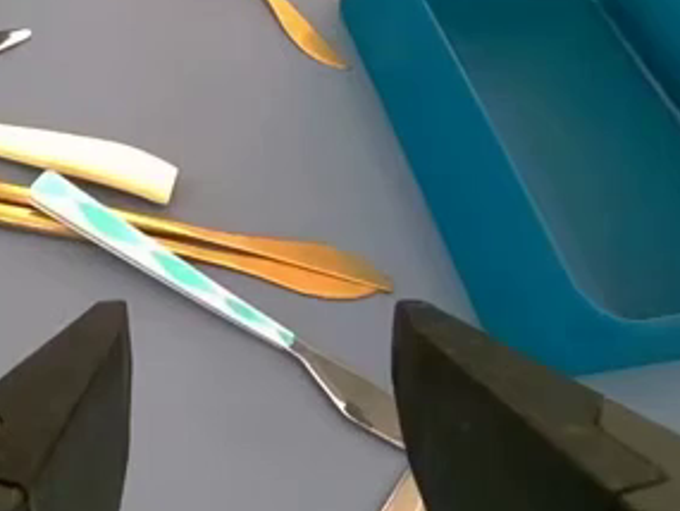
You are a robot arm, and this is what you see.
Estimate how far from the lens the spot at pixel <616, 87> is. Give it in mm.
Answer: Depth: 458 millimeters.
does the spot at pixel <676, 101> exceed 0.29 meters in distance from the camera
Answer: yes
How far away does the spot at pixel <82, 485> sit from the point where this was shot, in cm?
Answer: 7.4 centimeters, roughly.
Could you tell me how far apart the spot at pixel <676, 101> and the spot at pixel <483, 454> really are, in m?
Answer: Around 0.424 meters, point to point.
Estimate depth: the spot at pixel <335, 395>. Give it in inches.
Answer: Maybe 11.8 inches.
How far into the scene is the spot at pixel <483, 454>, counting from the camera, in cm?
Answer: It's roughly 8.3 centimeters from the lens.
